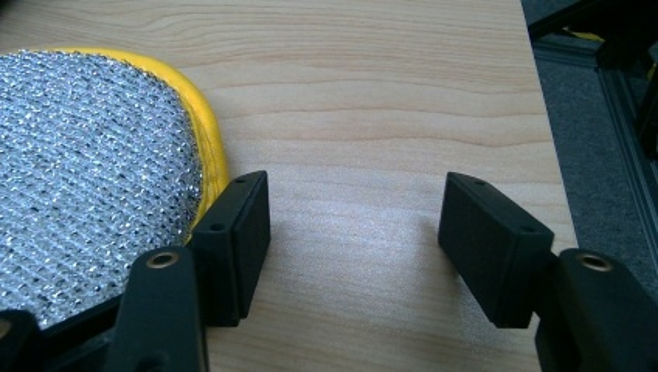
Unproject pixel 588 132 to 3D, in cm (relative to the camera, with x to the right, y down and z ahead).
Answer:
(72.3, -14.8, 92.9)

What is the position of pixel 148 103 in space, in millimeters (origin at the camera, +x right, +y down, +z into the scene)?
(-53, -24, 99)

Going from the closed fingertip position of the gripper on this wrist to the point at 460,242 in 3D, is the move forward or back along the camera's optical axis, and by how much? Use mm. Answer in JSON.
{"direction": "back", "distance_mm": 28}

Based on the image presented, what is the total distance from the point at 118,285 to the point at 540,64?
1279 mm

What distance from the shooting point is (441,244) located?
0.107m

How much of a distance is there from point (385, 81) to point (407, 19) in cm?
4.4

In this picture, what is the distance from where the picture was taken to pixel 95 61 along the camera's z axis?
0.106 m

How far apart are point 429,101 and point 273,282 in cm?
9.3

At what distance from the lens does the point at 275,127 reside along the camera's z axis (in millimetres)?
130

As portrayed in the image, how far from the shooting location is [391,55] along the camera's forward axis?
150mm

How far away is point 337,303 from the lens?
0.100 meters

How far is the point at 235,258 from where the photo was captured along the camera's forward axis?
0.066 metres

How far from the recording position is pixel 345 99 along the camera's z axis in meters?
0.137

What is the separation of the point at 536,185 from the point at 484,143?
2.3 centimetres

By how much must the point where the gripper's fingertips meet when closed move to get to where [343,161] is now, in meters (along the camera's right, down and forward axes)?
(-0.003, -0.015, 0.011)

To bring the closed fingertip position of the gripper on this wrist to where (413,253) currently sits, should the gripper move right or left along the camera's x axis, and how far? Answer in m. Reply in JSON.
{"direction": "right", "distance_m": 0.018}

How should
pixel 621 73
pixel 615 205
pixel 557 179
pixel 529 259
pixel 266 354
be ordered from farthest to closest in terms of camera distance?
pixel 621 73
pixel 615 205
pixel 557 179
pixel 266 354
pixel 529 259

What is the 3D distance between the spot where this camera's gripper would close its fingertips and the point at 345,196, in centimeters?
0.6

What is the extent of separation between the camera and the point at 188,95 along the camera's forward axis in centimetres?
11.0

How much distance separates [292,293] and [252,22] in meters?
0.128

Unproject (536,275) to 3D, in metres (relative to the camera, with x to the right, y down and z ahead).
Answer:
(0.042, 0.018, 0.067)

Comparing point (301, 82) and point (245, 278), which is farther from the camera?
point (301, 82)

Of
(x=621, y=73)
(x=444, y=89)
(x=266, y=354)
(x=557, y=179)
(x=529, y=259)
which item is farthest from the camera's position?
(x=621, y=73)

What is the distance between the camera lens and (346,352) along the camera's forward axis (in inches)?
3.71

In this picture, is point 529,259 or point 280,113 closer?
point 529,259

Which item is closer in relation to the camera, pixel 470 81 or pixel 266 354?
pixel 266 354
